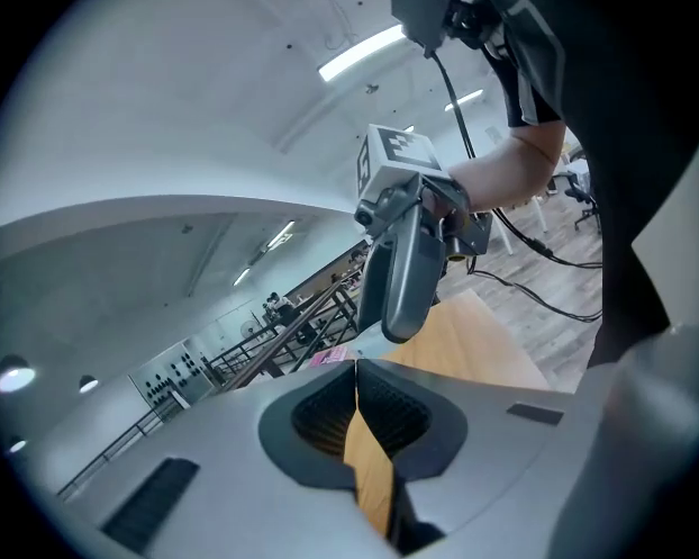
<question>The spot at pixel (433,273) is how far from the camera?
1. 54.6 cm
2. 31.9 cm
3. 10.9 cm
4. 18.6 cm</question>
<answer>3.</answer>
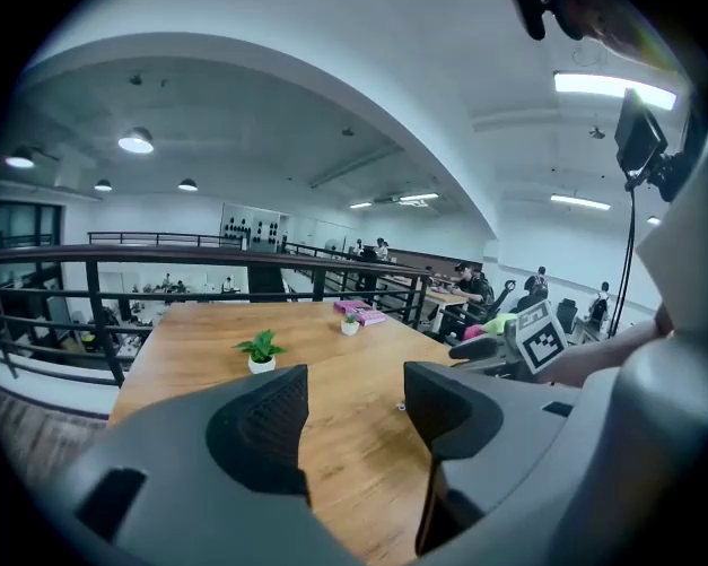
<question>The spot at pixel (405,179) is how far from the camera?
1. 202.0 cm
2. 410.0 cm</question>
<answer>2.</answer>
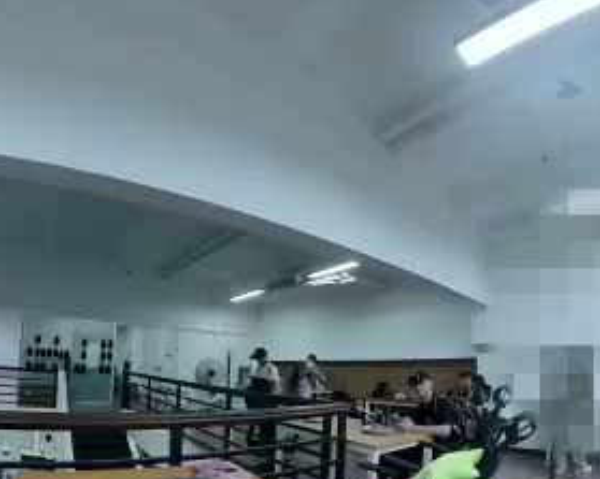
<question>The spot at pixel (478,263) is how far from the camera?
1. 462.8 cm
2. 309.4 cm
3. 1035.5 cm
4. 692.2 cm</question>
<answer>1.</answer>
